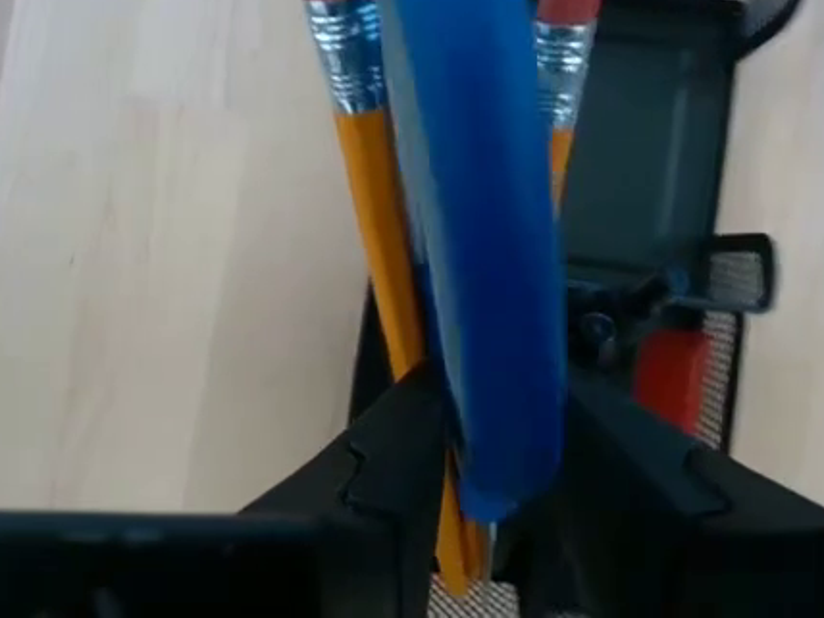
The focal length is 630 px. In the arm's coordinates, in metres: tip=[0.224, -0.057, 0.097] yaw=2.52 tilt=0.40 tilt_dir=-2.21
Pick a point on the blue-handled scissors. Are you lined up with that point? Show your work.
Blue-handled scissors: at (472, 214)
Going straight down, the gripper lands at: (476, 387)
Gap right in the picture ~ -0.005 m
Gap up in the picture ~ 0.022 m
Picture right, in the arm's axes = (cos(yaw), sin(yaw)) = (cos(2.52), sin(2.52)) = (-0.813, 0.582)
Picture up, in the arm's axes = (-sin(yaw), cos(yaw)) = (-0.582, -0.813)
Move = gap right * picture right + gap up * picture up = -0.005 * (-0.813, 0.582) + 0.022 * (-0.582, -0.813) = (-0.009, -0.021) m
Target = tip + move = (0.224, -0.057) + (-0.009, -0.021) = (0.215, -0.078) m
Distance to move = sqrt((-0.009)**2 + (-0.021)**2) = 0.023 m
Lined up (within 0.02 m)? 0.023 >= 0.02, so no
